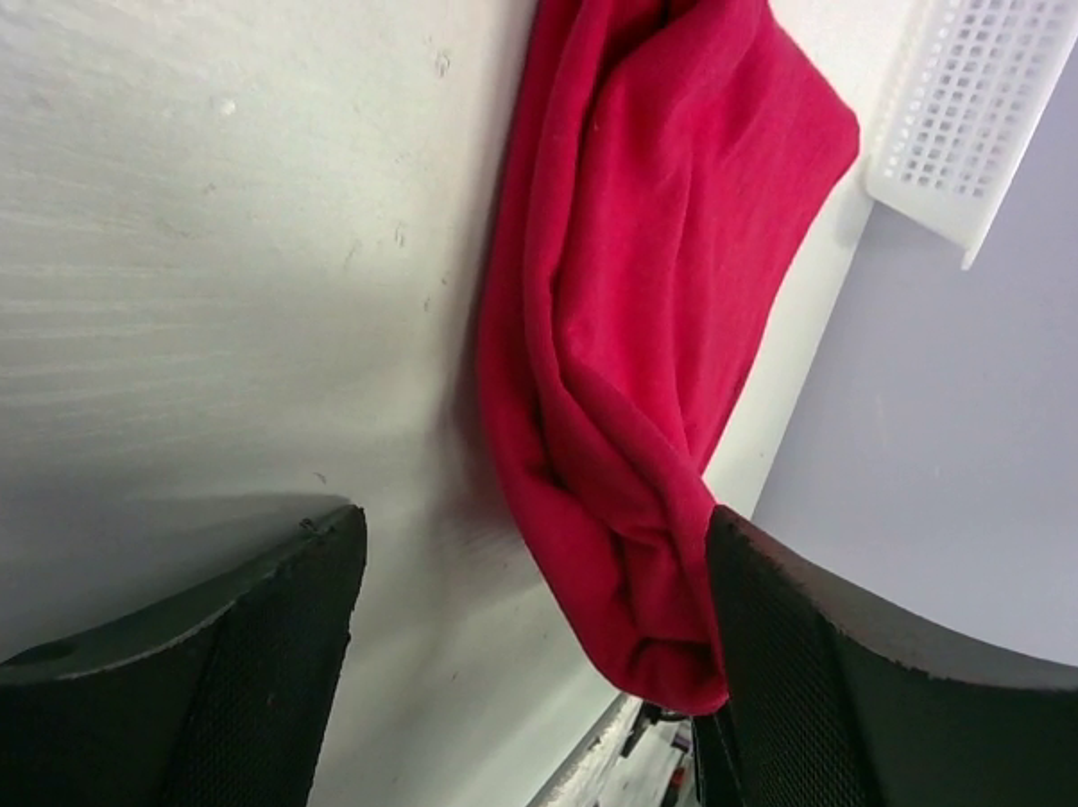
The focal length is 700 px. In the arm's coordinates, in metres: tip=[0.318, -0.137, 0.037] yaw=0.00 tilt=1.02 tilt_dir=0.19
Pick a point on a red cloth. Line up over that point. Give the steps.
Red cloth: at (683, 144)
Going straight down, the gripper lands at: (403, 490)
Error right in the image ≈ 0.077 m
Error up in the image ≈ 0.064 m
Image right, in the arm's axes = (cos(yaw), sin(yaw)) = (cos(0.00), sin(0.00)) = (1.000, 0.000)
Image up, in the arm's axes = (-sin(yaw), cos(yaw)) = (0.000, 1.000)
Move = error right × image right + error up × image up = 0.077 × (1.000, 0.000) + 0.064 × (0.000, 1.000) = (0.077, 0.064) m
Target = tip + move = (0.318, -0.137) + (0.077, 0.064) = (0.395, -0.073) m
Distance to move = √(0.077² + 0.064²) = 0.100 m
Lined up before moving (within 0.02 m)? 0.100 ≥ 0.02, so no
